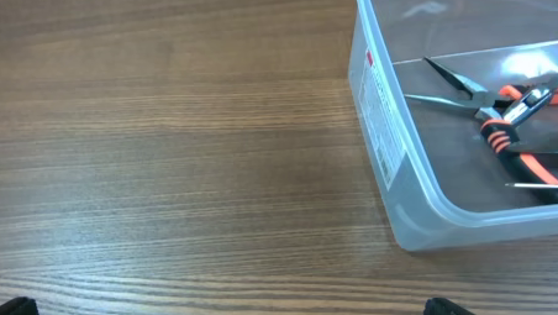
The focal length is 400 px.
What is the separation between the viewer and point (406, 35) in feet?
1.11

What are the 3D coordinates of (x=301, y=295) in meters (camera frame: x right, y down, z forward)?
(0.015, 0.094, 0.270)

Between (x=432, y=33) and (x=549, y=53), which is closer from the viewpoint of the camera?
(x=432, y=33)

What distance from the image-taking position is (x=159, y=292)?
269 mm

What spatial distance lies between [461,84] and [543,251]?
0.452 ft

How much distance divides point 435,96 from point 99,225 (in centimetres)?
28.2

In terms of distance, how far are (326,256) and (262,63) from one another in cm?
17.9

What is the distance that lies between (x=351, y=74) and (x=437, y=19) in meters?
0.07

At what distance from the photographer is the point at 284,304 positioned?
0.878 ft

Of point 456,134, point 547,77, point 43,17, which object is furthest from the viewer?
point 43,17

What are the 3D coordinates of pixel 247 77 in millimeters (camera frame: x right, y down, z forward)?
(-29, -70, 355)

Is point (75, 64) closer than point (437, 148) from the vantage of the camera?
No

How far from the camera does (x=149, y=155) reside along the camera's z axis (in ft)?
1.05

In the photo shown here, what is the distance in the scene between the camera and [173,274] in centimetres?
27.4

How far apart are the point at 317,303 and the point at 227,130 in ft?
0.50

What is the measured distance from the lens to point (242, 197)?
30.3 cm

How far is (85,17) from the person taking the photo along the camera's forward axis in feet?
1.29

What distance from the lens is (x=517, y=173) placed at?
0.983 ft

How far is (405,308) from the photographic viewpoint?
268 mm

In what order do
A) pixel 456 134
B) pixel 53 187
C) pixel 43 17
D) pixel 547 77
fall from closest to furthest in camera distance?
pixel 53 187
pixel 456 134
pixel 547 77
pixel 43 17

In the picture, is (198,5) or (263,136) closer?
(263,136)

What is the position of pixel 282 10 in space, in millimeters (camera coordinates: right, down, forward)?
(2, -140, 393)

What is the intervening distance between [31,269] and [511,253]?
34.0 centimetres
